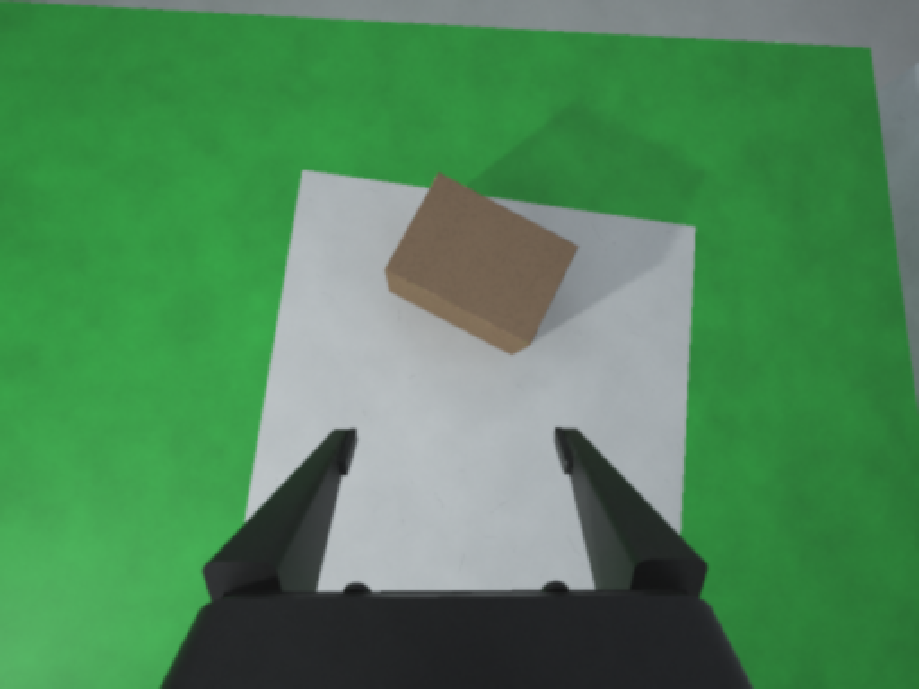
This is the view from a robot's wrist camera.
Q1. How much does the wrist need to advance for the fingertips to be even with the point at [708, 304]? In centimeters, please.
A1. About 30.5 cm along the axis.

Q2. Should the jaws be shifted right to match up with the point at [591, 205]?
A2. Yep.

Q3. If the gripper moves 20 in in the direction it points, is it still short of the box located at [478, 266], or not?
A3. Nope.

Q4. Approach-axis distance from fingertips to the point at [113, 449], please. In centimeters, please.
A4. Something like 20.2 cm.

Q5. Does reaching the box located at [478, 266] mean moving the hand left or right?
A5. My answer: right.

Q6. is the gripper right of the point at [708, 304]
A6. Nope.

